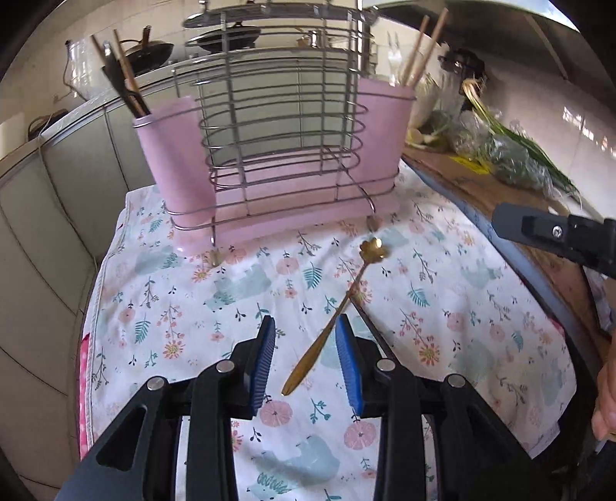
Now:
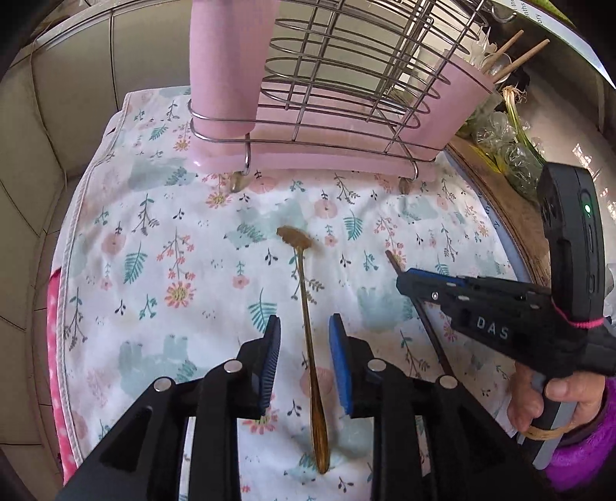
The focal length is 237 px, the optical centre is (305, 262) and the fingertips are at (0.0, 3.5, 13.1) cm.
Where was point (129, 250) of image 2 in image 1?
[137, 319]
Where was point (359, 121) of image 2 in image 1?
[299, 179]
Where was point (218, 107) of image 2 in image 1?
[181, 204]
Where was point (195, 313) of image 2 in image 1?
[183, 361]
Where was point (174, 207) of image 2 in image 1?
[169, 285]
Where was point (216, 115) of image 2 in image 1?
[183, 210]
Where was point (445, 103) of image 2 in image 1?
[375, 131]
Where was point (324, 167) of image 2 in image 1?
[286, 228]
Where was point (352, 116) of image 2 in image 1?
[291, 178]
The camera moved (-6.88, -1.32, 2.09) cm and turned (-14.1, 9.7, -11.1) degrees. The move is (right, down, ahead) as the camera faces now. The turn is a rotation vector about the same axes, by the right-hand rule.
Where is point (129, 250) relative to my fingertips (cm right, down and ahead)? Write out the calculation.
Same point in image 1: (137, 319)
Lens distortion: too large to triangulate
Depth by eye ≈ 13.9 cm
Right of the camera ≈ -12.9 cm
Down from the camera ≈ -0.9 cm
Offset = (right, down, depth) - fingertips = (-12.9, -0.9, 13.9) - (0.0, 3.5, 13.1) = (-12.9, -4.4, 0.8) cm
Is that point where the fingertips would close? no
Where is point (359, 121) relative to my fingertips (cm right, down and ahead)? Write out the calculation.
Same point in image 1: (299, 179)
Lens distortion: too large to triangulate
Depth by eye ≈ 22.6 cm
Right of the camera ≈ 6.0 cm
Down from the camera ≈ -15.7 cm
Offset = (right, down, depth) - fingertips = (6.0, -15.7, 22.6) - (0.0, 3.5, 13.1) = (6.0, -19.2, 9.5) cm
Is that point where the fingertips would close? no
